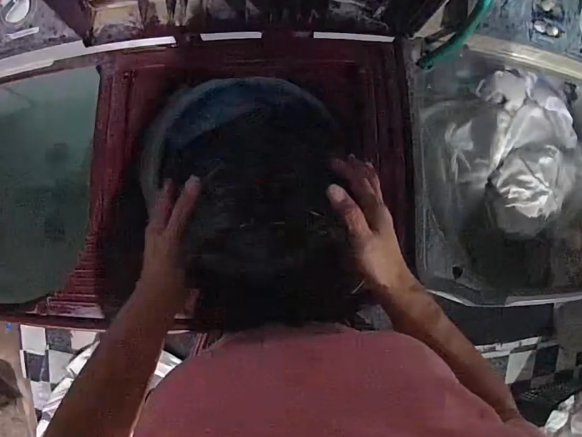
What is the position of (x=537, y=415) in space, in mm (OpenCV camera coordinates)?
(1083, 831, 1235)

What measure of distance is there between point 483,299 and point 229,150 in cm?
41.5

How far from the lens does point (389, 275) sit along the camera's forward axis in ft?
1.165

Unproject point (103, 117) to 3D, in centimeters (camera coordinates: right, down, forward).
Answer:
(-25.3, -13.9, 46.6)

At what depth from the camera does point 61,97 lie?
31.13 inches

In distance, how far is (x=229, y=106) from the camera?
20.32 inches

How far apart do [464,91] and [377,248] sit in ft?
1.427

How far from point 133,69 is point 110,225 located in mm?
222

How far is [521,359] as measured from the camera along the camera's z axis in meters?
1.431

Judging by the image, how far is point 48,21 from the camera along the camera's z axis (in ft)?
1.268

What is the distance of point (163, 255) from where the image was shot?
0.340 metres

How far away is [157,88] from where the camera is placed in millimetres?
491

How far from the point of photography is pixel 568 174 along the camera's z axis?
2.097ft

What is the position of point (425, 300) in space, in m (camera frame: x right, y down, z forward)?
(0.135, 0.080, 0.359)

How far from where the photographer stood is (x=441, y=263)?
492mm
